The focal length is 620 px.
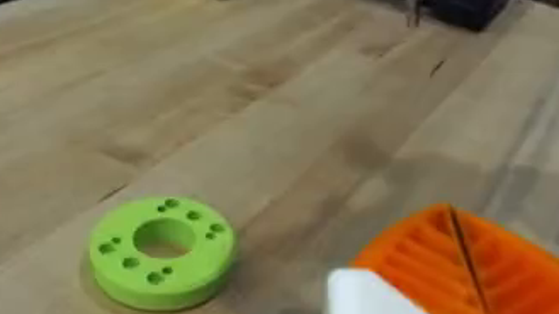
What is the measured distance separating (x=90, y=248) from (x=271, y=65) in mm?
335

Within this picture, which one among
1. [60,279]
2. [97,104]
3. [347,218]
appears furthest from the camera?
[97,104]

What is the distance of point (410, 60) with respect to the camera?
69.9 centimetres

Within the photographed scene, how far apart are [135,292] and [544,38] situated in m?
0.676

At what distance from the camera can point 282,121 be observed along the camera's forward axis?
0.555 m

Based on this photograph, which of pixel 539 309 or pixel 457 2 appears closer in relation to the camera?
pixel 539 309

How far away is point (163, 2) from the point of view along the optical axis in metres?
0.751

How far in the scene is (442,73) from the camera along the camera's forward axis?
683 mm

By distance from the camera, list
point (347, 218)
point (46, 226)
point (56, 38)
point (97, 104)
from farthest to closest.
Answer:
point (56, 38) > point (97, 104) > point (347, 218) > point (46, 226)

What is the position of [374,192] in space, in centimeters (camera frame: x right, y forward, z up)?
(7.5, 48.2, -2.8)

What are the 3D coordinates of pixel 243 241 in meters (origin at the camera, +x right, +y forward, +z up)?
(-0.024, 0.417, -0.058)

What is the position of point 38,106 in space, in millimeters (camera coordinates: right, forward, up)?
(-202, 529, 42)

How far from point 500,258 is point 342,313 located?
0.048 m

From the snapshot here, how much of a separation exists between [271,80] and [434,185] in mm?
205

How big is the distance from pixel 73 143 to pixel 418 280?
0.402 meters

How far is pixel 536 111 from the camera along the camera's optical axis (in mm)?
632

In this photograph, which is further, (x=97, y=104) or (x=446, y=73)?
(x=446, y=73)

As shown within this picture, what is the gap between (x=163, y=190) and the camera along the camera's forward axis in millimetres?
453

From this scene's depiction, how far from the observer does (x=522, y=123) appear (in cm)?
60.7

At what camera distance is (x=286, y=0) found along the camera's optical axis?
31.82 inches

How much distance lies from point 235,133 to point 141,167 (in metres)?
0.091

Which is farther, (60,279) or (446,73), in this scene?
(446,73)

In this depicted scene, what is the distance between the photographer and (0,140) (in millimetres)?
483
